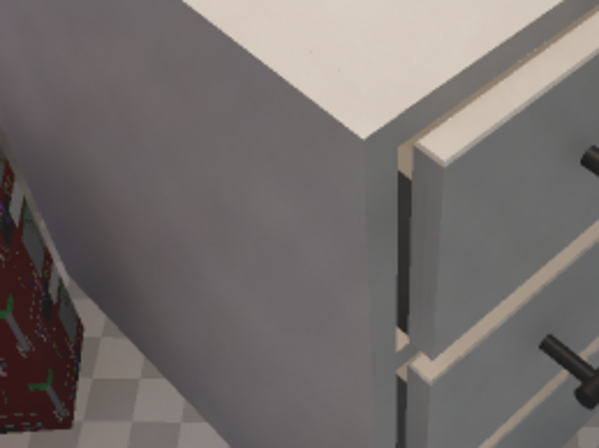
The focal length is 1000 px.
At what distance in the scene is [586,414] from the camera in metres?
0.57

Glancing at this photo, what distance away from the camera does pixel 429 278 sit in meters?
0.31

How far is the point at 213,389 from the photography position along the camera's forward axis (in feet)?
1.81

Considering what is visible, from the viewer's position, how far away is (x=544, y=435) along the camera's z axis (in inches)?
20.70

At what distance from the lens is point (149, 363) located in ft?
2.13

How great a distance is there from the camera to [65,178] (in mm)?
536
